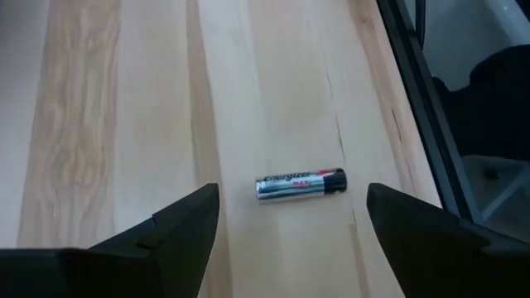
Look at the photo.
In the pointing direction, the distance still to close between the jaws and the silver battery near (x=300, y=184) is 3 cm.
